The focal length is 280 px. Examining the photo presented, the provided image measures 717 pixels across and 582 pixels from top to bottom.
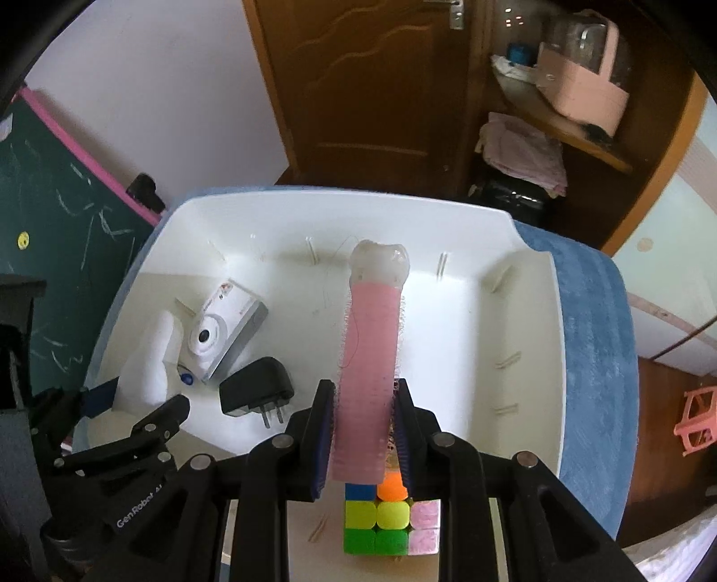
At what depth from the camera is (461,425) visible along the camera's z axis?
7.38 inches

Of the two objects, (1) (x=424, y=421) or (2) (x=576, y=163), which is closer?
(1) (x=424, y=421)

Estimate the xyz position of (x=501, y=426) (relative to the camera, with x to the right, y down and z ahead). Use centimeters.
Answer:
(9.8, 7.9, 16.8)

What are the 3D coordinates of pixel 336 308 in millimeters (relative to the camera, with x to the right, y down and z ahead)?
(-22, -7, 236)

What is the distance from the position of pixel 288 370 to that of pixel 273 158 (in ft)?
4.135

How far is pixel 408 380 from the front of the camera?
0.205 meters

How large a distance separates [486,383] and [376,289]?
134mm

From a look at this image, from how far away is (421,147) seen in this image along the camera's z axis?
1.000 metres

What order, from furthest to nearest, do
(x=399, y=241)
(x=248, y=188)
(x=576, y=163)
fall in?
(x=576, y=163) → (x=248, y=188) → (x=399, y=241)

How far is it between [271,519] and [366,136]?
1287mm

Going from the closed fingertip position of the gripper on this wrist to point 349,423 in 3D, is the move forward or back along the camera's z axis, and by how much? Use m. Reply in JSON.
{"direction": "back", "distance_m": 0.025}

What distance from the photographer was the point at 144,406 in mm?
128

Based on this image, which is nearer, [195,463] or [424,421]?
[195,463]

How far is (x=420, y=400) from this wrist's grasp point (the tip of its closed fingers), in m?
0.085

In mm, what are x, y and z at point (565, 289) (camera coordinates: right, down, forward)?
(204, -26, 225)

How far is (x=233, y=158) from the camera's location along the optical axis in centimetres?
88.1

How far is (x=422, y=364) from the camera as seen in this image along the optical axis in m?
0.210

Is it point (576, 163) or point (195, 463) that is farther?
point (576, 163)

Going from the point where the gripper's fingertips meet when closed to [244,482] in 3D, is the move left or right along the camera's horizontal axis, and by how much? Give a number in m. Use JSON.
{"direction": "left", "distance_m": 0.032}

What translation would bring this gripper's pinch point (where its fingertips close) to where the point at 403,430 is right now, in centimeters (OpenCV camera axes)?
(1.2, 0.1, -4.4)

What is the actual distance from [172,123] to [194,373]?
854 millimetres

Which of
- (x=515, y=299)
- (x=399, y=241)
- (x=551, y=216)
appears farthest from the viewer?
(x=551, y=216)

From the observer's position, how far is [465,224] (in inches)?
7.01

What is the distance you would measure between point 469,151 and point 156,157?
1139mm

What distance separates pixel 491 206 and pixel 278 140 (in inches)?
39.74

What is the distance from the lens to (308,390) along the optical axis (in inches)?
8.19

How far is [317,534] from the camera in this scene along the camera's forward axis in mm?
149
